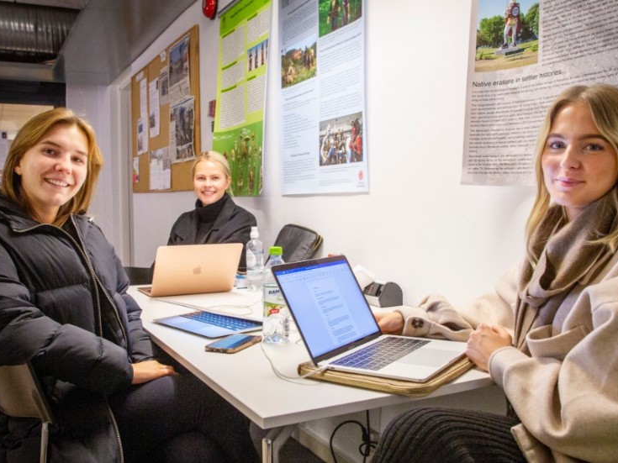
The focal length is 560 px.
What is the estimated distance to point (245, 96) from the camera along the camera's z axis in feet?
10.8

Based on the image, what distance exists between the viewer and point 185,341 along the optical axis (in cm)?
165

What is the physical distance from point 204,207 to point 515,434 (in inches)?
92.9

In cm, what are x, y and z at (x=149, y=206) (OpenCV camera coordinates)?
(-149, -24, 529)

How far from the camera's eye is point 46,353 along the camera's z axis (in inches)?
53.8

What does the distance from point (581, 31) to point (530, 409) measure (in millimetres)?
985

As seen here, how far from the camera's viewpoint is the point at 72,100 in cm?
707

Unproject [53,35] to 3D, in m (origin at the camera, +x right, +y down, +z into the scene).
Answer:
(-2.46, -1.89, 5.50)

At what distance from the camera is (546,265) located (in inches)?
49.4

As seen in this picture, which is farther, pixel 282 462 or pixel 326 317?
pixel 282 462

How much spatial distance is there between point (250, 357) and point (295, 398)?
0.34 metres

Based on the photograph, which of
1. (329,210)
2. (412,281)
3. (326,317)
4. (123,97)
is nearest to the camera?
(326,317)

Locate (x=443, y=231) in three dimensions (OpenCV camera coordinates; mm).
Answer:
(469, 0, 1919)

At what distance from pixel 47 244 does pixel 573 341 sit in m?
1.32

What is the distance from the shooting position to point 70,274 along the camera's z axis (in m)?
1.53

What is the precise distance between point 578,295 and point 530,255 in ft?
0.77

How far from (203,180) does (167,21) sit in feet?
6.85

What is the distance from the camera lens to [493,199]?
5.63 ft

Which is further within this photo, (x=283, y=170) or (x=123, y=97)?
(x=123, y=97)

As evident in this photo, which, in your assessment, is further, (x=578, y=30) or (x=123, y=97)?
(x=123, y=97)

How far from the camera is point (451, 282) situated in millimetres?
1886

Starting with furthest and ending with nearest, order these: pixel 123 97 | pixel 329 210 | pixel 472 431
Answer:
pixel 123 97 → pixel 329 210 → pixel 472 431

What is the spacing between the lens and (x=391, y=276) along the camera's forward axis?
2.21 metres
